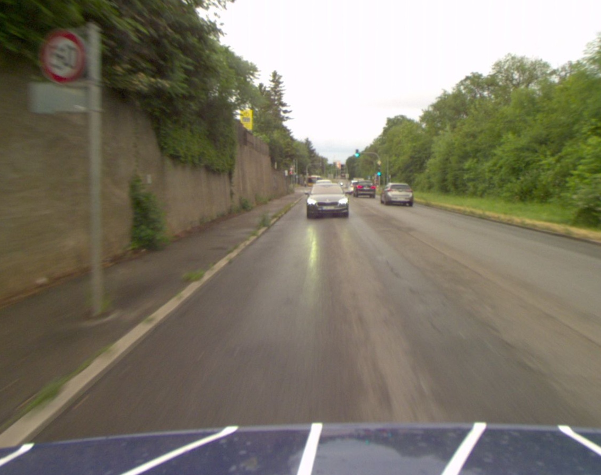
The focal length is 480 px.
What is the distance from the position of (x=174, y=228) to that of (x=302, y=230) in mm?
4408

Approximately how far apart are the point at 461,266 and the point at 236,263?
4424 mm

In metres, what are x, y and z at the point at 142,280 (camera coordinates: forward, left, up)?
(8.06, 2.54, -0.66)

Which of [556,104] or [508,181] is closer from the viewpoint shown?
[556,104]

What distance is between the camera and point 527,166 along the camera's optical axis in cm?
2522

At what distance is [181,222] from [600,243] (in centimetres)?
1100

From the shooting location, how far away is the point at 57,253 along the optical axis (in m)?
7.58

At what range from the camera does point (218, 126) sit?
645 inches

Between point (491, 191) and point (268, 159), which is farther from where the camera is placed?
point (268, 159)

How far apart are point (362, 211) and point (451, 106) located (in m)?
41.8

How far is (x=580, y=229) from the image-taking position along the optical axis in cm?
1383

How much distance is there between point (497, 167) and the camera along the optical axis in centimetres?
2940

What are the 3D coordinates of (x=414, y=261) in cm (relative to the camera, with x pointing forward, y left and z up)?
(931, -221, -43)

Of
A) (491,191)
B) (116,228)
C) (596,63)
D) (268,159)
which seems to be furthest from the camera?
(268,159)

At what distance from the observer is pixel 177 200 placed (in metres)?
13.7

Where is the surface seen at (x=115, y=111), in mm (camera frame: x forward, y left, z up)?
(9739, 3740, 2601)

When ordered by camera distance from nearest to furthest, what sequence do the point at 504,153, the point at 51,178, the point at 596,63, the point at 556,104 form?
the point at 51,178
the point at 596,63
the point at 556,104
the point at 504,153

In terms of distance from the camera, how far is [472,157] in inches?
1349

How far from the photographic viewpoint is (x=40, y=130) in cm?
717

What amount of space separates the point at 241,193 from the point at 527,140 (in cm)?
1581

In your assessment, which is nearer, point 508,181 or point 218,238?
point 218,238

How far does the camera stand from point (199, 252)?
11235mm

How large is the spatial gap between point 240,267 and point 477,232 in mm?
7869
